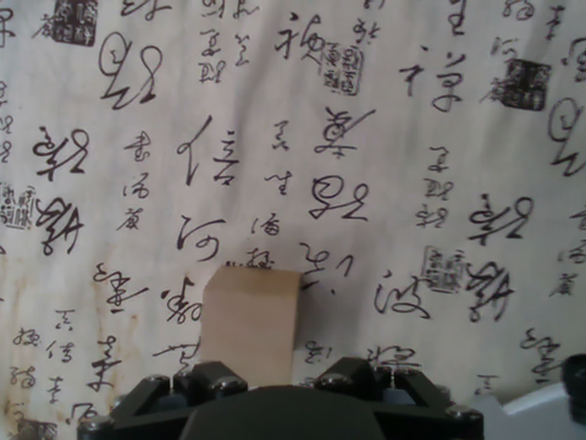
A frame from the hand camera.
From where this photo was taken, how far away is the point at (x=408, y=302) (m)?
roughly 0.388 meters

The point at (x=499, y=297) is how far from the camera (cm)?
roughly 38.5 centimeters

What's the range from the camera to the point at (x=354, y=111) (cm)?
roughly 37.0 centimeters

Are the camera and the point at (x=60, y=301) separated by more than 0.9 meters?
no

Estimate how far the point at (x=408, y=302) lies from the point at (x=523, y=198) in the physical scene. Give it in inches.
roughly 4.1 inches

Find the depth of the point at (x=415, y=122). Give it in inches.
roughly 14.5 inches

